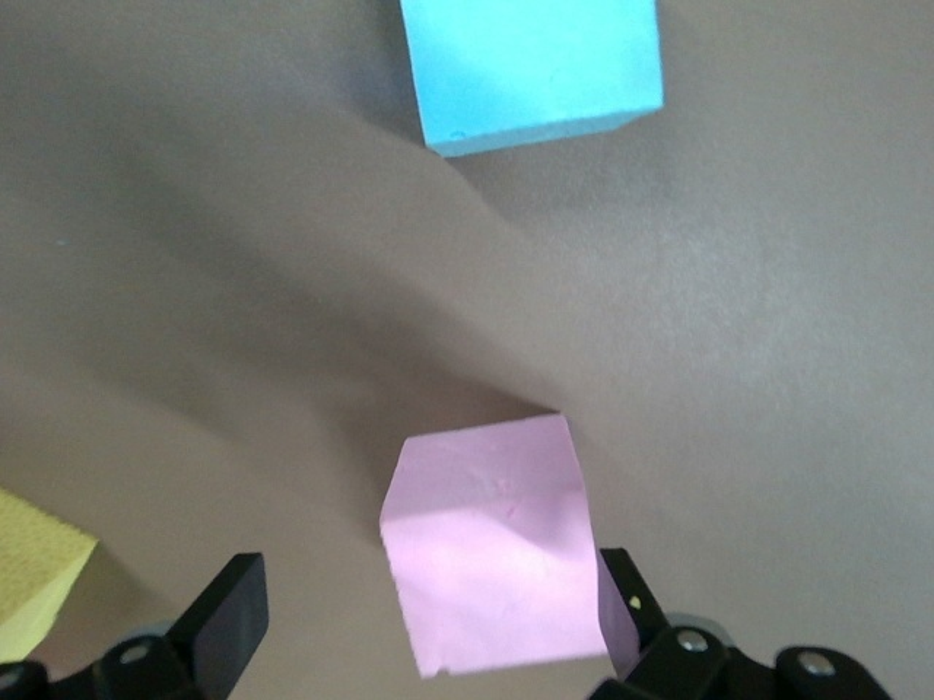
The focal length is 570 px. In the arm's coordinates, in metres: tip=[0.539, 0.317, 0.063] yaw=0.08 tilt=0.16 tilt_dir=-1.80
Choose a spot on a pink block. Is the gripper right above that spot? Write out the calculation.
Pink block: at (489, 540)
Spot straight below the gripper: (435, 541)
Error right in the image ≈ 0.017 m
Error up in the image ≈ 0.001 m
Image right, in the arm's axes = (cos(yaw), sin(yaw)) = (cos(0.08), sin(0.08)) = (0.997, 0.080)
Image up, in the arm's axes = (-sin(yaw), cos(yaw)) = (-0.080, 0.997)
Move = error right × image right + error up × image up = 0.017 × (0.997, 0.080) + 0.001 × (-0.080, 0.997) = (0.017, 0.002) m
Goal = tip + move = (0.539, 0.317) + (0.017, 0.002) = (0.556, 0.319) m
Distance to move = √(0.017² + 0.002²) = 0.017 m
Lined up (within 0.02 m)? 0.017 < 0.02, so yes
